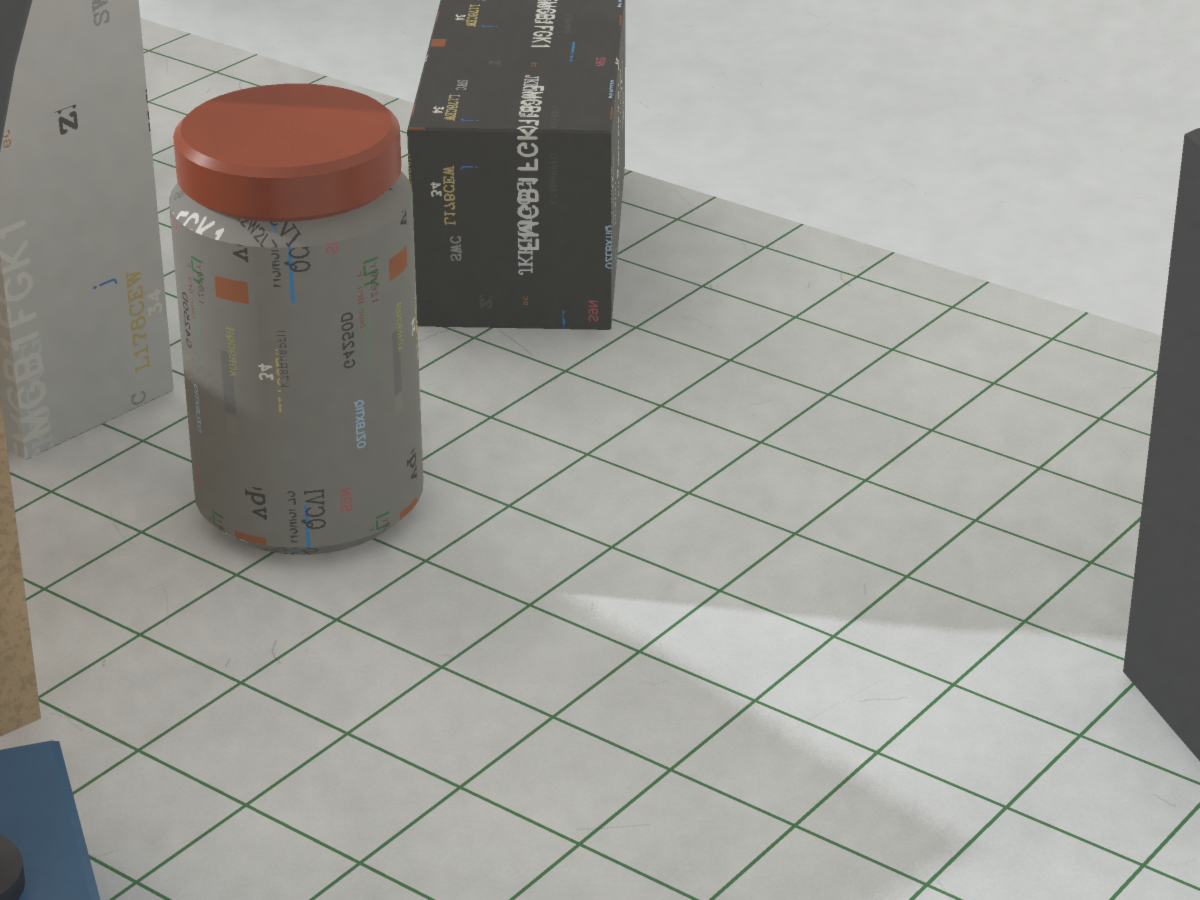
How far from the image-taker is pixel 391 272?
0.712 metres

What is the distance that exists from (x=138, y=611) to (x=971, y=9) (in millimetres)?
2647

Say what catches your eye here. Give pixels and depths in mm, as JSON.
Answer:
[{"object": "jar", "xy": [298, 316], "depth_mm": 702}]

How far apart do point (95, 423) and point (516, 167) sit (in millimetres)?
147

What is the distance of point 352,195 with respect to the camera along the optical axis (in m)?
0.695

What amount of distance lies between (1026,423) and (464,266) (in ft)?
0.587

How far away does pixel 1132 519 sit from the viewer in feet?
2.494

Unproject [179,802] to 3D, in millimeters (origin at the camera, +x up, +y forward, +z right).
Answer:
(-83, 650, -99)

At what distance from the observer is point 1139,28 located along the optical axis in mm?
3193

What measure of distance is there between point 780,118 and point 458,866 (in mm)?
2392

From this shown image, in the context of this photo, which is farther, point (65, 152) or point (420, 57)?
point (420, 57)

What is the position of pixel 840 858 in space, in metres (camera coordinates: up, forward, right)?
(-0.094, 0.632, 0.055)

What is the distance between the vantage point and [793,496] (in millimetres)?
771

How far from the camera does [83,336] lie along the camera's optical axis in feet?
2.588

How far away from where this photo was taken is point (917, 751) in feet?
2.189

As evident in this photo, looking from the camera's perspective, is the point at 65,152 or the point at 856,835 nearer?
the point at 856,835

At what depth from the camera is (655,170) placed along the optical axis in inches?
112.19

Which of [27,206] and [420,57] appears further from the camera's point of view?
[420,57]
